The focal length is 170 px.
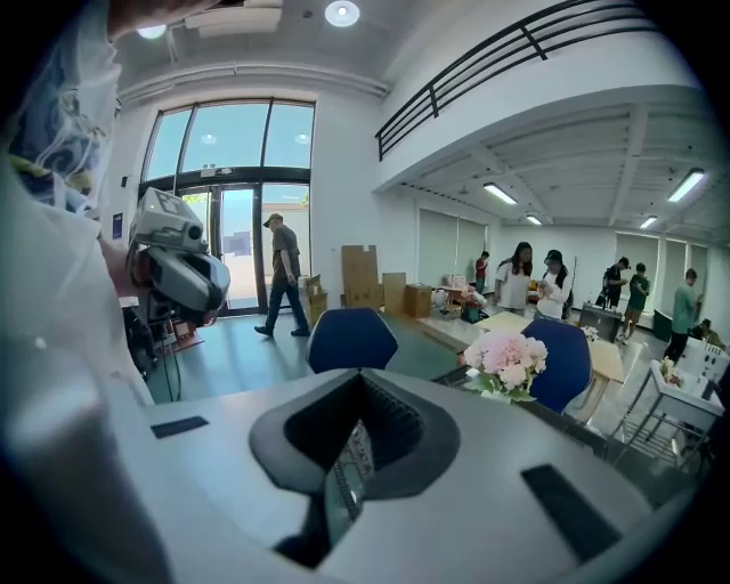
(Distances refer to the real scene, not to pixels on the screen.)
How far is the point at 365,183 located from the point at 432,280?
2.960m

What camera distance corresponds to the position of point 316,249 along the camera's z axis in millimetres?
3070

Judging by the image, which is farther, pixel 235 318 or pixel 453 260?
pixel 453 260

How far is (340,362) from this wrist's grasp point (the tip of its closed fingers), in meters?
0.772

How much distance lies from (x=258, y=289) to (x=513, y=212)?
715.8cm

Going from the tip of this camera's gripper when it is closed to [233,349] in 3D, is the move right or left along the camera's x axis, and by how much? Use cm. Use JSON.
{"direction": "left", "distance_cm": 169.9}

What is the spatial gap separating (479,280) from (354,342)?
5.313m

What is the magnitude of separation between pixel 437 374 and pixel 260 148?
4.431 m

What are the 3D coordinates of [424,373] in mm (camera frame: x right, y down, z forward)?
(617, 865, 1577)

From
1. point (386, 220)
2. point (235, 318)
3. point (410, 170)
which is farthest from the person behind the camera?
point (386, 220)

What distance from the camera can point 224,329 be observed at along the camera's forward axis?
2350 mm

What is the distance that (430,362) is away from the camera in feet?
5.792

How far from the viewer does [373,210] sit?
333.4 centimetres

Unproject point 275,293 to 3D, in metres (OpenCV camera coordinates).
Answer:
(-1.184, 0.077, 2.158)

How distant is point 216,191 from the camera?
7.468 ft

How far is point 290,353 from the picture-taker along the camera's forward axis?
1943mm

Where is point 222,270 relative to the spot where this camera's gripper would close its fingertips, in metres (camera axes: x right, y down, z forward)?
(-0.152, -0.072, 0.056)

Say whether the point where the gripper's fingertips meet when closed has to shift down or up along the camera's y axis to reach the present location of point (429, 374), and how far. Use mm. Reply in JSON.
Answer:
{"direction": "down", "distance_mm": 814}

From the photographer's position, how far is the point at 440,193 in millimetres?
3743

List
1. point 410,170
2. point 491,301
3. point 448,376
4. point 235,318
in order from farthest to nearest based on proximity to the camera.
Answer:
point 491,301
point 235,318
point 410,170
point 448,376

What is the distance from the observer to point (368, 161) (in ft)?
9.955

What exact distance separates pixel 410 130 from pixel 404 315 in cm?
347.7

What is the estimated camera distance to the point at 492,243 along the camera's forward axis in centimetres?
510.6

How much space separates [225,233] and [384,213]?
3142mm

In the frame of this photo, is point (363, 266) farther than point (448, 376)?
Yes

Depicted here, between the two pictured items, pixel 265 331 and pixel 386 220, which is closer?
pixel 265 331

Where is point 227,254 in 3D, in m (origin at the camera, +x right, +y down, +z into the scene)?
(-2.481, -0.604, 2.629)
